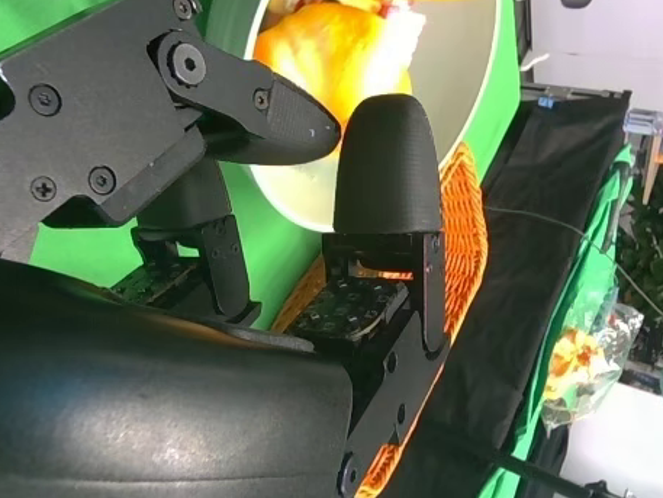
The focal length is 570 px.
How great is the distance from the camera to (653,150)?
9.500 ft

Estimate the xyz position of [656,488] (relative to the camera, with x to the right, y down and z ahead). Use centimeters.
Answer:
(93.5, 69.0, 156.3)

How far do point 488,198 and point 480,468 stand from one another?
1.757ft

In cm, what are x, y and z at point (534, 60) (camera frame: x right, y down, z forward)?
(97.5, -90.6, 263.9)

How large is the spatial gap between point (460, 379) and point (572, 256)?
315mm

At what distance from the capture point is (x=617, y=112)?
3.811 ft

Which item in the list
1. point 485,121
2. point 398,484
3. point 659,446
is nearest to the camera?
point 485,121

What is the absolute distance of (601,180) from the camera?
3.593 feet

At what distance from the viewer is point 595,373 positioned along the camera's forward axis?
0.995 meters

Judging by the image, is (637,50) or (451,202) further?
(637,50)

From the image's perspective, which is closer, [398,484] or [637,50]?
[398,484]

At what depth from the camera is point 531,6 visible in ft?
8.219

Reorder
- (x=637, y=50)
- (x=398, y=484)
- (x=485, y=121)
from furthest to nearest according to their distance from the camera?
(x=637, y=50), (x=398, y=484), (x=485, y=121)

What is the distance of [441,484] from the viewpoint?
0.900 meters

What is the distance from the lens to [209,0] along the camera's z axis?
12.67 inches

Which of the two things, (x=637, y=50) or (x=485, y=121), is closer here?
(x=485, y=121)

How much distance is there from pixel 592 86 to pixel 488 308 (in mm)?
2084

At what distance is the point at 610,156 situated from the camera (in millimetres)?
1114

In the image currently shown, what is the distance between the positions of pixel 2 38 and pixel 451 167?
0.327m

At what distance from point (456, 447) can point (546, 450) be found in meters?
0.326

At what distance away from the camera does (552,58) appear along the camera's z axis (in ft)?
8.751

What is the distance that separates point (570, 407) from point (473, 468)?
0.258 m

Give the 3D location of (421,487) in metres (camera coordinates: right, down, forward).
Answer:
(0.146, 0.386, 0.906)
